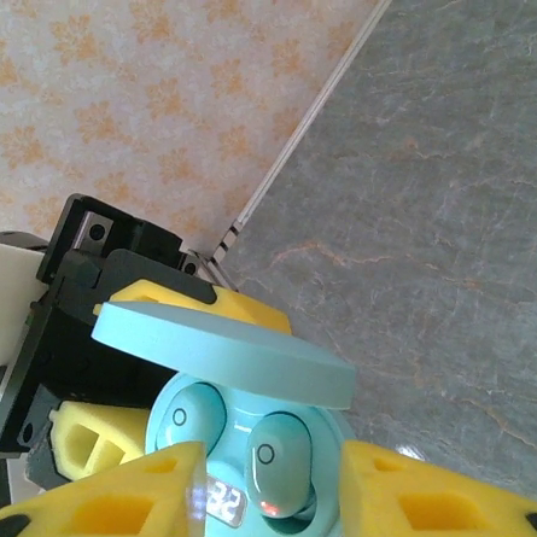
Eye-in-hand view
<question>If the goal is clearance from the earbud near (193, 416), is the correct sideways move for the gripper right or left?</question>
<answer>Right.</answer>
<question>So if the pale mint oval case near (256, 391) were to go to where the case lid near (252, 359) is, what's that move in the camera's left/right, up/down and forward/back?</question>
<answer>Left by 0.0in / up by 0.2in / forward by 0.0in.</answer>
